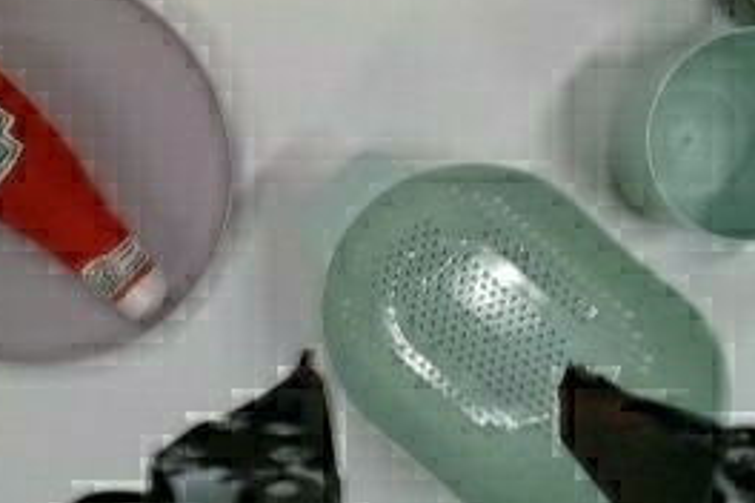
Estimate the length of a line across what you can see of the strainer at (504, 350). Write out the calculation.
Real size ≈ 17.6 cm
Opposite edges: (412, 455), (605, 236)
Size in the image = sqrt((605 - 412)^2 + (455 - 236)^2) = 292 px
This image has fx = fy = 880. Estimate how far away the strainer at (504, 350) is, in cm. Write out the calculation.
Distance from the camera = focal length * real size / size in the image = 880 * 17.6 / 292 = 53.0 cm
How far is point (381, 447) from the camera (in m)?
0.580
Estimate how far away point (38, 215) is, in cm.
51.4
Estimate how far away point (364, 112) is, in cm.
58.0
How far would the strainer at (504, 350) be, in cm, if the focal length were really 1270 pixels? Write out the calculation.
Distance from the camera = focal length * real size / size in the image = 1270 * 17.6 / 292 = 76.5 cm
